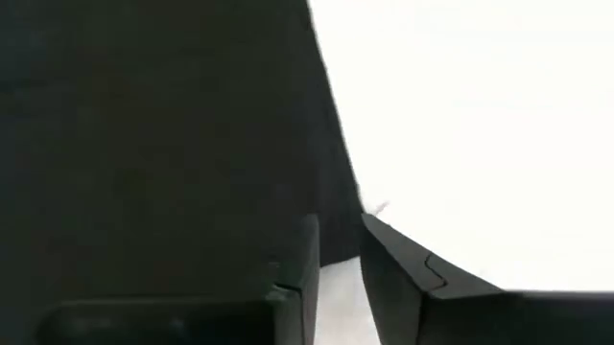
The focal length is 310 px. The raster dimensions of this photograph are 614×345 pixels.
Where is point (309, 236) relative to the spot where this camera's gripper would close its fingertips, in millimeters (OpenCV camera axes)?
(-10, -1, -22)

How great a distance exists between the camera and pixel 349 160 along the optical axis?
0.167 metres

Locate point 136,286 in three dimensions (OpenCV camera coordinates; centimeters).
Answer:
(-8.2, 5.4, 15.0)

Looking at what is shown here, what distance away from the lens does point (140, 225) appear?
15.6 centimetres

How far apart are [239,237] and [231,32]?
11.4cm

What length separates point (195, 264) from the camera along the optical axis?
0.501ft

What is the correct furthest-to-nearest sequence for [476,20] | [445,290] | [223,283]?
[476,20], [223,283], [445,290]

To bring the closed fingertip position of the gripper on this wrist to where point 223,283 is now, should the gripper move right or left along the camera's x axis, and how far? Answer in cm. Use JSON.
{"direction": "left", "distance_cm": 5.1}

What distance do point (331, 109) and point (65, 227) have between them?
148 mm

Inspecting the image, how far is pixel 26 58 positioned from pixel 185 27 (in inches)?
3.39

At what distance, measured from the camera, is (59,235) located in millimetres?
153

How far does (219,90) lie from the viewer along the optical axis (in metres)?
0.170

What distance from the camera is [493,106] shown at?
18.2 centimetres

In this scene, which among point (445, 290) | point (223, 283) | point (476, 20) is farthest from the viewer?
point (476, 20)

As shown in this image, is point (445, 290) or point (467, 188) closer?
point (445, 290)

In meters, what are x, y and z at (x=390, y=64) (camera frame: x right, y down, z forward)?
(0.049, -0.064, 0.183)

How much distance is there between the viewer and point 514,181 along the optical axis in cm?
17.4

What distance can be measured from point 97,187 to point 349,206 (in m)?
0.129

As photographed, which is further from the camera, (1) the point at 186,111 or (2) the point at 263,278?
(1) the point at 186,111

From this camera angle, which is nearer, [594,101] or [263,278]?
[263,278]

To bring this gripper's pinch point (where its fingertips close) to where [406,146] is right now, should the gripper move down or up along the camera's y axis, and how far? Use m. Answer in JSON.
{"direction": "up", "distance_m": 0.034}

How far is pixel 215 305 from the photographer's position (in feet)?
0.118

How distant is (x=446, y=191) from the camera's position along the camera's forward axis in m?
0.168

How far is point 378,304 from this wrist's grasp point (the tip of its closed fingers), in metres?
0.030

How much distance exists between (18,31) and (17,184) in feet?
0.280

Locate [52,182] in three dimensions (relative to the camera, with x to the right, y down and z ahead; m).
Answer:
(-0.129, 0.004, 0.158)

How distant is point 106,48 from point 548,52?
26.2 cm
